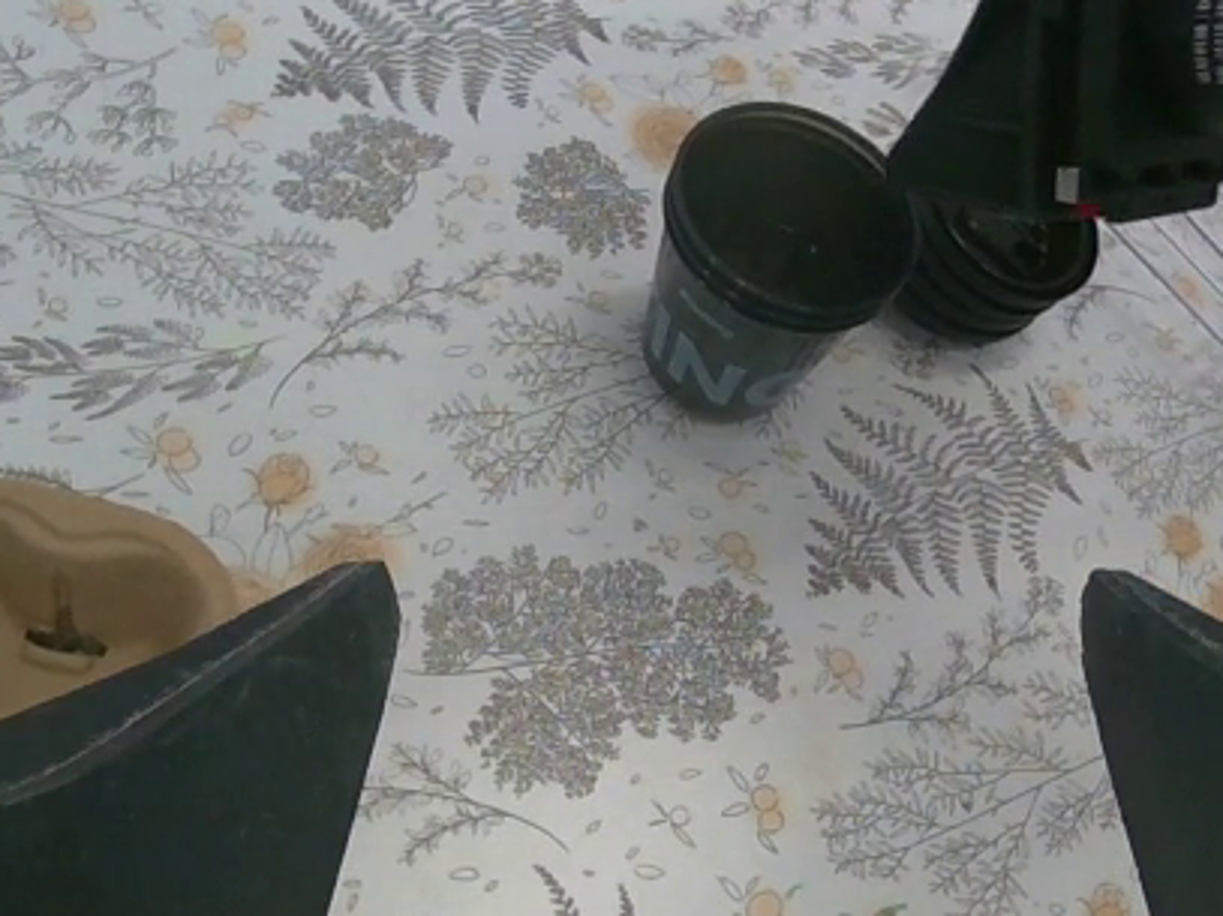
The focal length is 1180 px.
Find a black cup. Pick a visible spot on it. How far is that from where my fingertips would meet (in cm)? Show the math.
Where the fingertips would meet: at (734, 598), depth ≈ 14.9 cm
Black cup: at (785, 226), depth ≈ 44.0 cm
Forward = object depth - fingertip depth = 44.0 - 14.9 = 29.1 cm
Right of the fingertips ≈ 1.6 cm
Down from the fingertips ≈ -10.3 cm
Total distance = sqrt(forward^2 + right^2 + down^2) = sqrt(29.1^2 + 1.6^2 + (-10.3)^2) = 30.9 cm
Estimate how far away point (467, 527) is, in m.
0.424
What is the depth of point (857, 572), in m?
0.466
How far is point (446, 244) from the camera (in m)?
0.477
